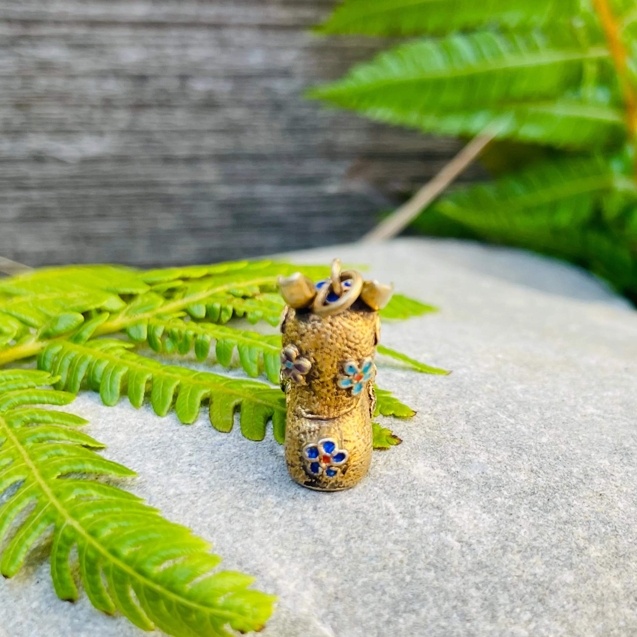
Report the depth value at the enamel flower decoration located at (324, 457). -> Looks like 8.8 cm.
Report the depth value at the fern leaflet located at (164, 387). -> Looks like 9.8 cm.
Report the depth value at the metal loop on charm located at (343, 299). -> Looks like 8.8 cm.
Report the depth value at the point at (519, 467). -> Looks like 9.4 cm.
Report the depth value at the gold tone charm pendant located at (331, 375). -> Looks like 9.0 cm.
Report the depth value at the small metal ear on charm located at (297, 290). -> Looks like 8.7 cm.
